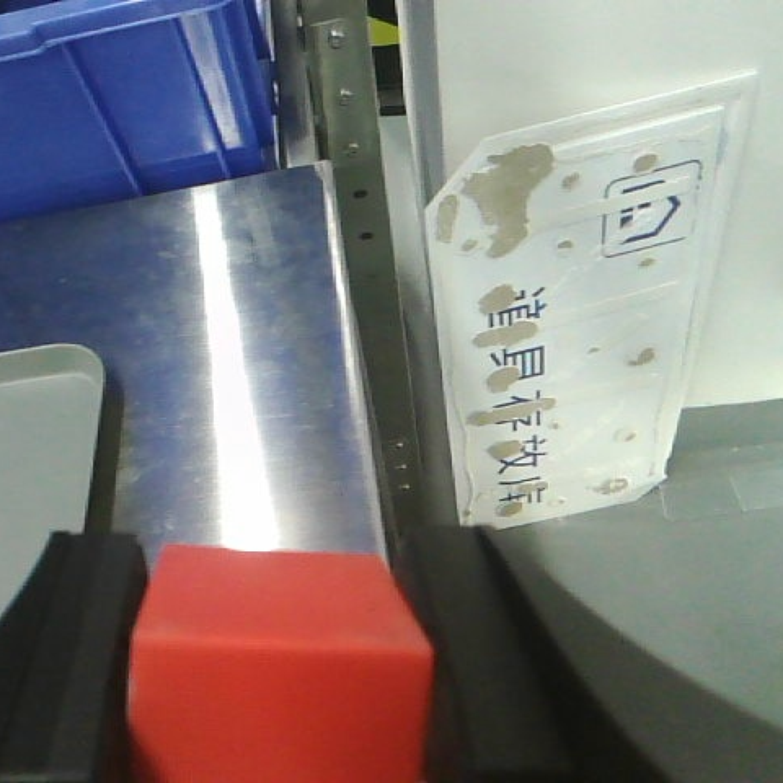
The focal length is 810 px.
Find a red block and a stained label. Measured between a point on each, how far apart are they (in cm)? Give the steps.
Red block: pixel (278, 676), depth ~ 8.8 cm
Stained label: pixel (565, 327), depth ~ 94.7 cm
Gap in the image plane ~ 34.5 cm
Depth gap = 94.7 - 8.8 = 85.9 cm
Straight-line distance = sqrt(gap in the image plane**2 + depth gap**2) = sqrt(34.5**2 + 85.9**2) = 92.6 cm
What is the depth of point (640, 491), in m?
1.191
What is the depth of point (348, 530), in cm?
36.3
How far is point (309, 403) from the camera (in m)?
0.415
